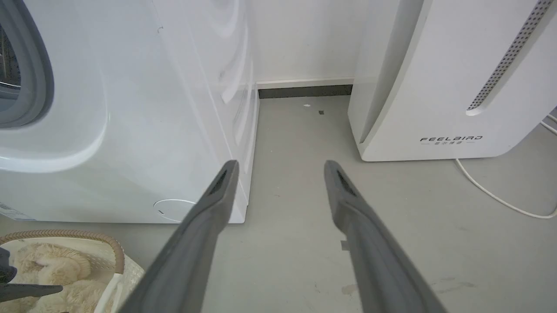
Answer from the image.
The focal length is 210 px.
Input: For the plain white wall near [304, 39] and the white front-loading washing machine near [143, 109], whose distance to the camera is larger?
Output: The more distant is the plain white wall.
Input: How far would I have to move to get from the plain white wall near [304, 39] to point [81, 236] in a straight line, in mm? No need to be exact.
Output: Around 731 mm, point to point.
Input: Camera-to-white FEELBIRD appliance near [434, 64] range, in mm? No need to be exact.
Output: Roughly 350 mm from the viewpoint.
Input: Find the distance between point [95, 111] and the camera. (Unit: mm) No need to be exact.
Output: Roughly 264 mm from the viewpoint.
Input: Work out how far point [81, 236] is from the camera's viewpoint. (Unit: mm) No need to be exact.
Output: About 343 mm.
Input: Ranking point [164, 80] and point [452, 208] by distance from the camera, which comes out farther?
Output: The more distant is point [452, 208].
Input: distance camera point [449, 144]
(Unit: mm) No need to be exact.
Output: 510 mm.
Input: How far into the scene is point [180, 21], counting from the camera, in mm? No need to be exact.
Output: Roughly 200 mm from the viewpoint.
